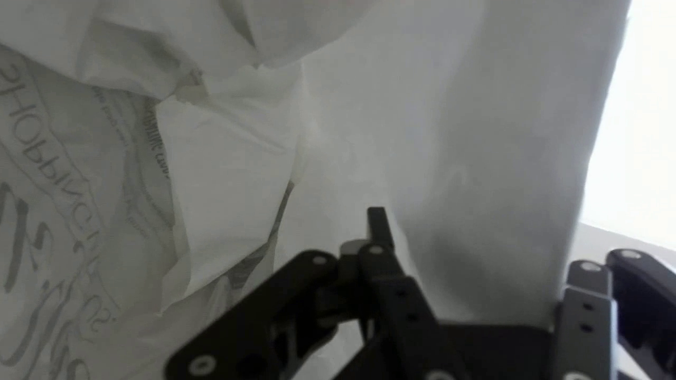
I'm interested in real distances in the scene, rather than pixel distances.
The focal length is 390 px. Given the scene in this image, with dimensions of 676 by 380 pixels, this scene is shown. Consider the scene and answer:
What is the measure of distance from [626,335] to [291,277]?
0.294ft

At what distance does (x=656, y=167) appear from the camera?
23.31 inches

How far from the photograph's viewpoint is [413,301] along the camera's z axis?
0.308ft

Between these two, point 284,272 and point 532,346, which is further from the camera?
point 284,272

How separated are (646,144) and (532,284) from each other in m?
0.654

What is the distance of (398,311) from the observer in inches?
3.53

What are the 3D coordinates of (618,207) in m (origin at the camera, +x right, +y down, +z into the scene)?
(0.454, 0.026, 0.637)

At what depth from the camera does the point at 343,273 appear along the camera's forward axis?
12.2 cm

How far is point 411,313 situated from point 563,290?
0.159 ft

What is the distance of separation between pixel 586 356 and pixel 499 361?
0.017m

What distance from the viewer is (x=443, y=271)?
15.2cm

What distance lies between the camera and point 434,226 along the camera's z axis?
0.158 meters

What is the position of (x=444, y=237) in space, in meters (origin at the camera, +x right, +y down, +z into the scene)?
(0.041, 0.018, 0.153)

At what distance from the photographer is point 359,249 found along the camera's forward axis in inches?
4.98

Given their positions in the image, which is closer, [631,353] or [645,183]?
[631,353]

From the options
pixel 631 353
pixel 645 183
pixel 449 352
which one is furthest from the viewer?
pixel 645 183

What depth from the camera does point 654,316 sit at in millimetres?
99

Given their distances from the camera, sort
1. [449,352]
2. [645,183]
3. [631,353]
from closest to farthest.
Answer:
1. [449,352]
2. [631,353]
3. [645,183]

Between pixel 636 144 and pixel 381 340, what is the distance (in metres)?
0.690

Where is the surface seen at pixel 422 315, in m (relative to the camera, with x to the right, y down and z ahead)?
(0.018, 0.028, 0.089)

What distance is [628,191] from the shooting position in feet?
2.040

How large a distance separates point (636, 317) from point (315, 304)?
0.283ft
